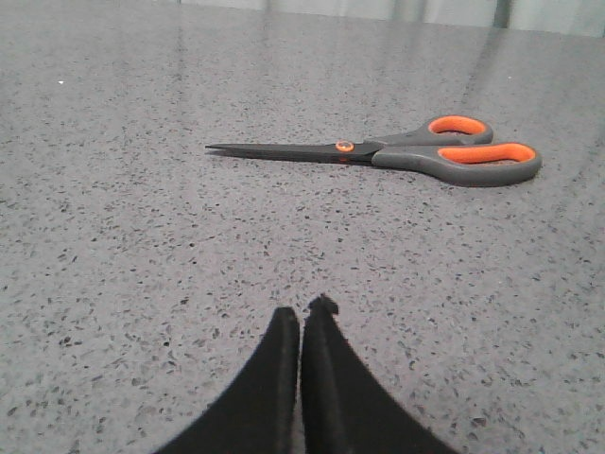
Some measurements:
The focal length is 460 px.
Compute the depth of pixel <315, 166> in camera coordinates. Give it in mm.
273
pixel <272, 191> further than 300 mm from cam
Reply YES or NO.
NO
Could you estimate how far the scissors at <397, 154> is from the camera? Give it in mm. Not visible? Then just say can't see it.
274
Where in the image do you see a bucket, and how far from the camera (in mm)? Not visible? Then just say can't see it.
can't see it
